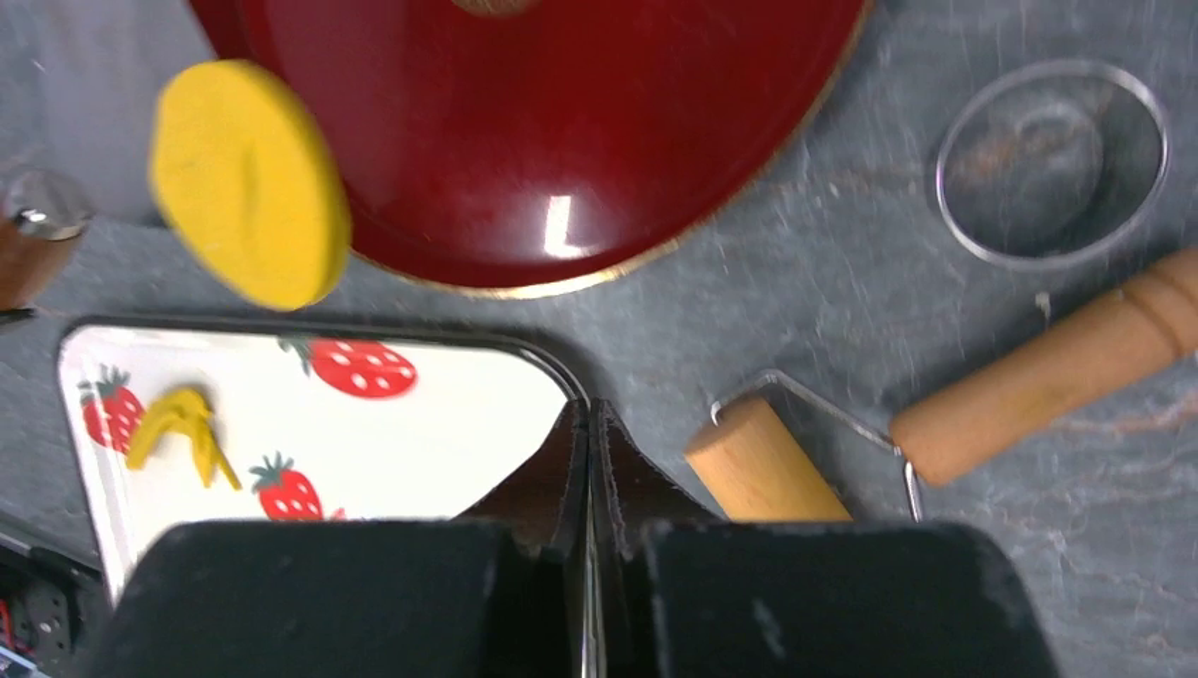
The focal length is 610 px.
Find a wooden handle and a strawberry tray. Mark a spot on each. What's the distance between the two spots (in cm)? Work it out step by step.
Wooden handle: pixel (1116, 342), depth: about 19.3 cm
Strawberry tray: pixel (376, 424), depth: about 32.7 cm
Offset across the image: about 28.8 cm
Depth offset = 32.7 - 19.3 = 13.4 cm
Distance = sqrt(offset across the image^2 + depth offset^2) = sqrt(28.8^2 + 13.4^2) = 31.8 cm
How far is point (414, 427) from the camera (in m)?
0.319
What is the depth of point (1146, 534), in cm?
22.8
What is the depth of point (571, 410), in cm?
13.3
